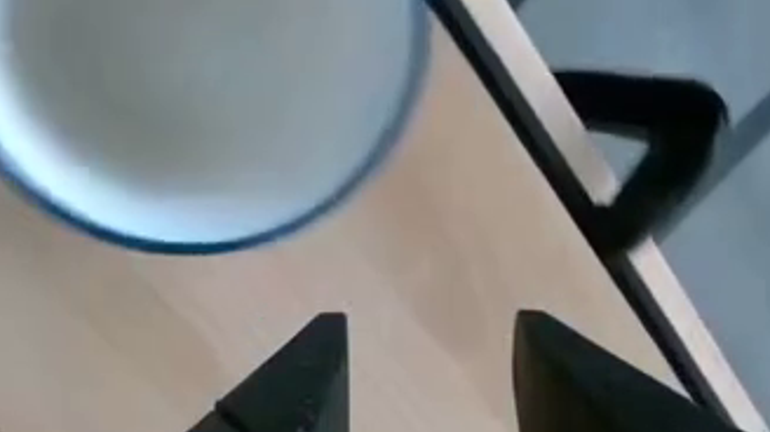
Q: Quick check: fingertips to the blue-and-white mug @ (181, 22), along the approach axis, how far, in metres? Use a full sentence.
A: Along the tool axis, the blue-and-white mug @ (181, 22) sits beyond the tool tip by 0.040 m.
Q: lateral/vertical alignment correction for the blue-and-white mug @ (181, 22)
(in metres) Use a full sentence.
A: To line the gripper up with the blue-and-white mug @ (181, 22), it should move 0.043 m left and 0.041 m up.
